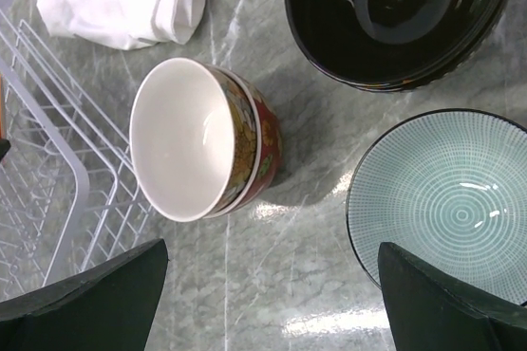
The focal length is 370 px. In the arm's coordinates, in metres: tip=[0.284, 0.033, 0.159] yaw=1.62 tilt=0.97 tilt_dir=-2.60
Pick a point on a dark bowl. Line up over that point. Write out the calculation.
Dark bowl: at (328, 31)
Where the gripper would land: (366, 225)
Error right in the picture ≈ -0.019 m
Error up in the picture ≈ 0.115 m
Picture right, in the arm's axes = (cos(yaw), sin(yaw)) = (cos(1.62), sin(1.62)) = (-0.049, 0.999)
Picture up, in the arm's axes = (-sin(yaw), cos(yaw)) = (-0.999, -0.049)
Move = error right * picture right + error up * picture up = -0.019 * (-0.049, 0.999) + 0.115 * (-0.999, -0.049) = (-0.114, -0.025) m
Target = tip + move = (0.284, 0.033) + (-0.114, -0.025) = (0.170, 0.008) m
Length of the move = sqrt((-0.114)^2 + (-0.025)^2) = 0.117 m
Lined up before the move (within 0.02 m)? 0.117 >= 0.02, so no
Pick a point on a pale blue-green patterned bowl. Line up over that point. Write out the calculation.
Pale blue-green patterned bowl: at (459, 186)
Where the gripper would land: (366, 225)
Error right in the picture ≈ 0.044 m
Error up in the picture ≈ 0.023 m
Picture right, in the arm's axes = (cos(yaw), sin(yaw)) = (cos(1.62), sin(1.62)) = (-0.049, 0.999)
Picture up, in the arm's axes = (-sin(yaw), cos(yaw)) = (-0.999, -0.049)
Move = error right * picture right + error up * picture up = 0.044 * (-0.049, 0.999) + 0.023 * (-0.999, -0.049) = (-0.025, 0.043) m
Target = tip + move = (0.284, 0.033) + (-0.025, 0.043) = (0.259, 0.076) m
Length of the move = sqrt((-0.025)^2 + 0.043^2) = 0.050 m
Lined up before the move (within 0.02 m)? 0.050 >= 0.02, so no
